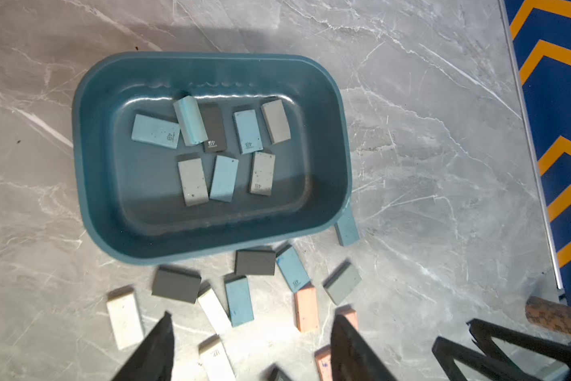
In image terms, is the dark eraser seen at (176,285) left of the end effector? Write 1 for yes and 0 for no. 1
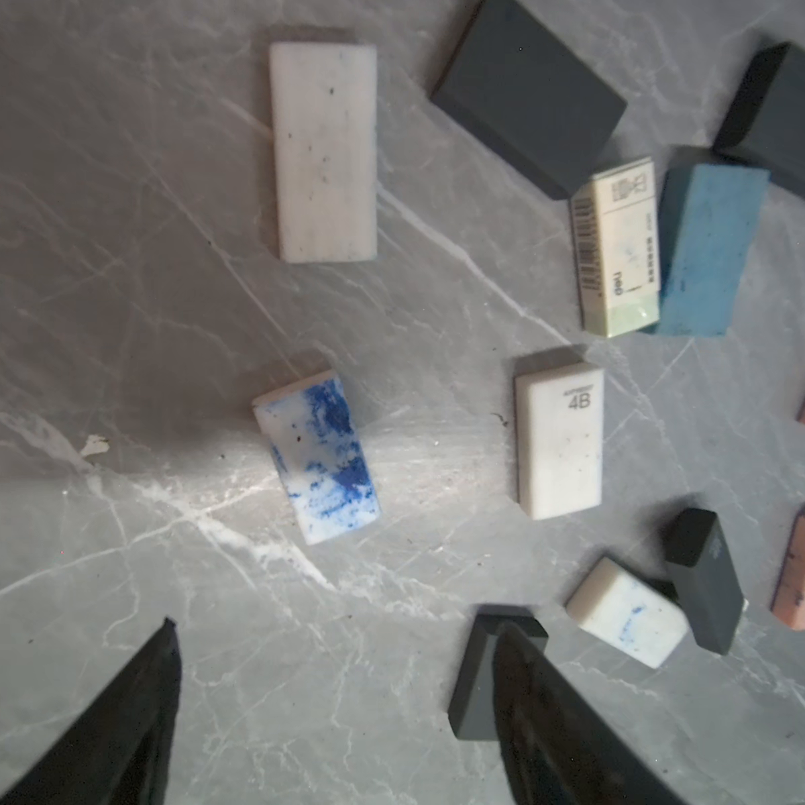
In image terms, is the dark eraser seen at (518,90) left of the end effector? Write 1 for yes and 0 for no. 0
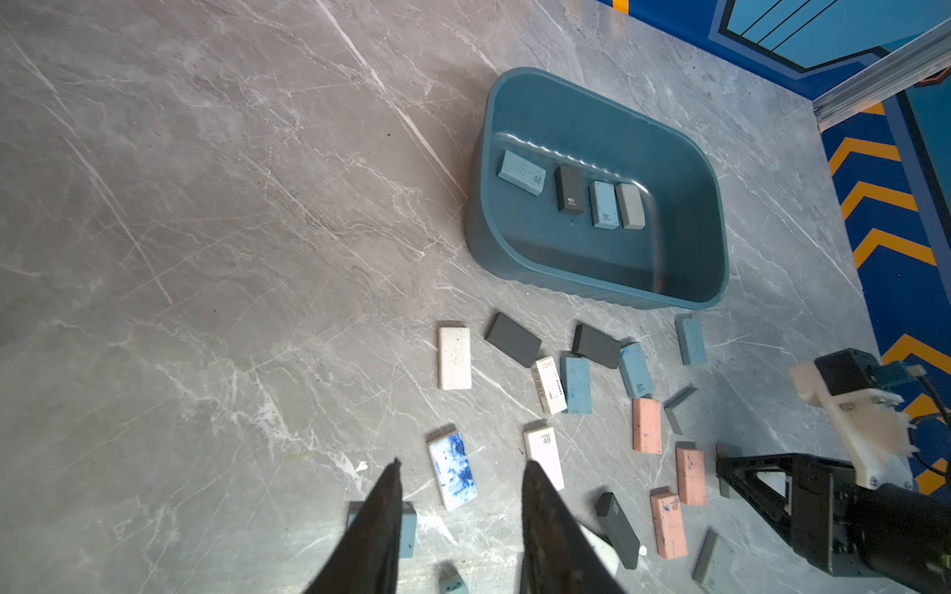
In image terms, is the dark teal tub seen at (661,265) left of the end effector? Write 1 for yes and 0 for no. 0
